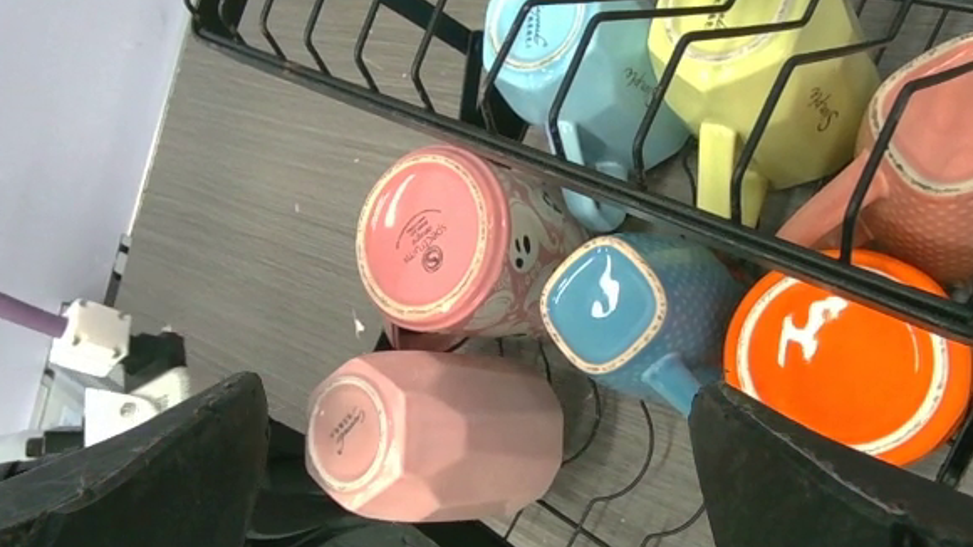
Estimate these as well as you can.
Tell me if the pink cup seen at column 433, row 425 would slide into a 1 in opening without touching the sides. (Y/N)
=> N
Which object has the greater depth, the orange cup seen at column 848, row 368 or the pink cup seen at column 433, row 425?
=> The pink cup is the more distant one.
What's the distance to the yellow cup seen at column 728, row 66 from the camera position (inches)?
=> Looks like 10.4 in.
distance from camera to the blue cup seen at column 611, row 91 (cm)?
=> Depth: 31.8 cm.
